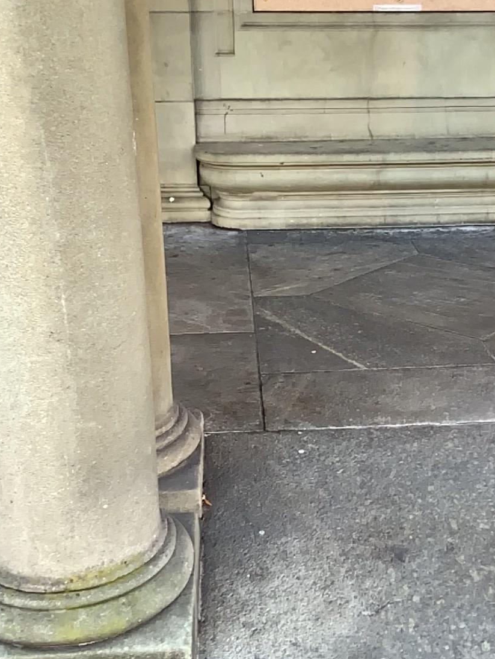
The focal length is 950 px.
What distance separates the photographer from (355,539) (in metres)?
2.68

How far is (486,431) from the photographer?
3.27 meters

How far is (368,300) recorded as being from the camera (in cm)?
460

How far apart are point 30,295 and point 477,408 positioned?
2018 mm

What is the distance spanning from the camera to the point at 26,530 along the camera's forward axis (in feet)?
6.96

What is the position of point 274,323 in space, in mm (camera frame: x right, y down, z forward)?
(124, -28, 4346)

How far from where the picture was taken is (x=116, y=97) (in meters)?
1.91

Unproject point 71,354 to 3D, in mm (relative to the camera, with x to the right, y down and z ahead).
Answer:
(-356, 52, 1966)

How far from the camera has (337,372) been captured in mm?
3794

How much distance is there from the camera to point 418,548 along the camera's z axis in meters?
2.63

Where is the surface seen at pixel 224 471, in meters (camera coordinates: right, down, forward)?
(-0.07, 0.46, 3.06)

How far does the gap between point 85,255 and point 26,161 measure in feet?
0.72

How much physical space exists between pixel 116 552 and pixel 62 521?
0.50ft

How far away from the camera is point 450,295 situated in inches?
182

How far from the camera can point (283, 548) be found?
8.70 feet
